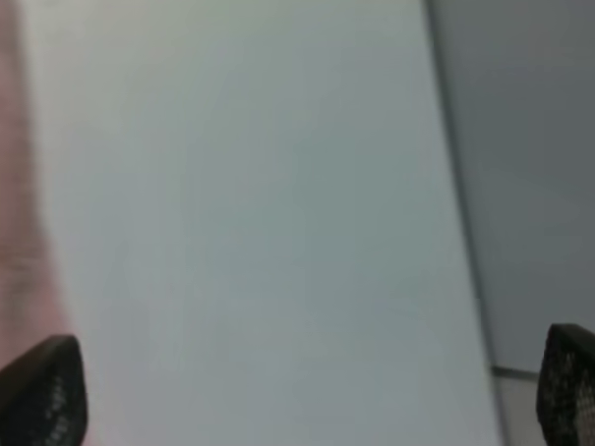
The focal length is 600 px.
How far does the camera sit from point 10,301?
20.0 centimetres

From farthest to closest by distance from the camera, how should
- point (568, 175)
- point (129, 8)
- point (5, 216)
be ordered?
point (568, 175)
point (129, 8)
point (5, 216)

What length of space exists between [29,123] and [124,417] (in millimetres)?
111

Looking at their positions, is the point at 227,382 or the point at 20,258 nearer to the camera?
the point at 20,258

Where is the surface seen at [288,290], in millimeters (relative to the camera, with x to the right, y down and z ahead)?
(-4, 31, 277)

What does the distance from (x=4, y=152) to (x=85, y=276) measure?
0.163 feet

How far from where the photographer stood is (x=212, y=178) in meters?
0.254

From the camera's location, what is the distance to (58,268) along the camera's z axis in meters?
0.210

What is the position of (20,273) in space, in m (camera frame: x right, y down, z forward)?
(-0.093, 0.017, 0.203)

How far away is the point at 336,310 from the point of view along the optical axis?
0.979 feet

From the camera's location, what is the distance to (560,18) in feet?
1.082

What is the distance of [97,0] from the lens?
0.753 feet

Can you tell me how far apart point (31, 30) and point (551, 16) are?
10.47 inches

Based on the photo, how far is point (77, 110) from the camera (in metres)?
0.220

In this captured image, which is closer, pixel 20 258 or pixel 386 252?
pixel 20 258

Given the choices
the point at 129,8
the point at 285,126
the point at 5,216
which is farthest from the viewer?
the point at 285,126

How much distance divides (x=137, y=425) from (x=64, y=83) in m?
0.129

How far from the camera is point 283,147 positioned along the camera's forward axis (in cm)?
28.2

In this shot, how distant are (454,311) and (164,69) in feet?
0.741

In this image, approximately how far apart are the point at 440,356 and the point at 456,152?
0.134 m

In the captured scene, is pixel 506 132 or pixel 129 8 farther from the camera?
pixel 506 132

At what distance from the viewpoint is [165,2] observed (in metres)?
0.248

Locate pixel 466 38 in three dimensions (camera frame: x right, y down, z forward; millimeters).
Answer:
(105, -114, 374)
